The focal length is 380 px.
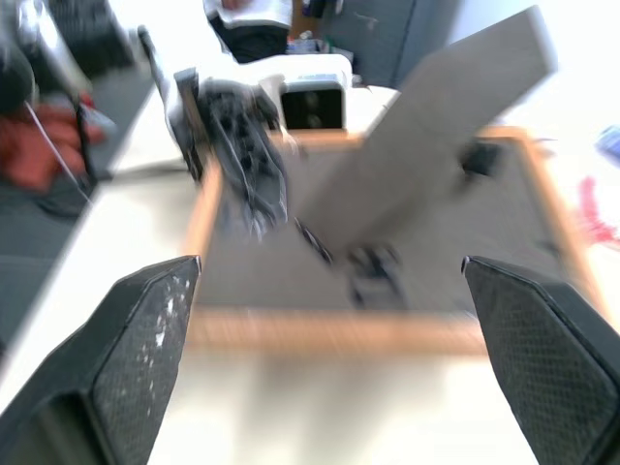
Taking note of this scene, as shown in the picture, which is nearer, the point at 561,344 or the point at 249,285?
the point at 561,344

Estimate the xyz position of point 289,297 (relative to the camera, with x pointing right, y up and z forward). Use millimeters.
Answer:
(-7, -29, 168)

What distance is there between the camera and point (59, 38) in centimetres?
23.9

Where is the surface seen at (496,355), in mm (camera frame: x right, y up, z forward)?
(43, -28, 85)

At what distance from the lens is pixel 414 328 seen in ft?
0.50

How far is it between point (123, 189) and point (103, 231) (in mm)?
59

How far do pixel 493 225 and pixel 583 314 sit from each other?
0.421 feet

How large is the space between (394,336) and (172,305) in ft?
0.33

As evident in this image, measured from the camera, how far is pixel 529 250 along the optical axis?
17.4 centimetres

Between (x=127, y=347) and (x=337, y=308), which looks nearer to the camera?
(x=127, y=347)

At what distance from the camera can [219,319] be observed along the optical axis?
0.17 m

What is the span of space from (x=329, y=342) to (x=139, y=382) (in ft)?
0.33

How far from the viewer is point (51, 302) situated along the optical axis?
0.25 metres

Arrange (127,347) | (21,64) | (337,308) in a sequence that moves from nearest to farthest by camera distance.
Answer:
(127,347)
(337,308)
(21,64)

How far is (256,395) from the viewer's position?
208 mm

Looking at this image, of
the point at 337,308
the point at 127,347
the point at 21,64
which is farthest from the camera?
the point at 21,64

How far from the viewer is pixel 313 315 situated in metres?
0.16

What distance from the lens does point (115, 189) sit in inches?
13.86

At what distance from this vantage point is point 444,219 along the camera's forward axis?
186mm

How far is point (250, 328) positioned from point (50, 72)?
21.9 centimetres

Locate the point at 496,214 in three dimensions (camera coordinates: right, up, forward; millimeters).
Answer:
(95, 9, 188)

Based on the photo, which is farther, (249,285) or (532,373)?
(249,285)

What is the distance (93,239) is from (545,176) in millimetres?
315
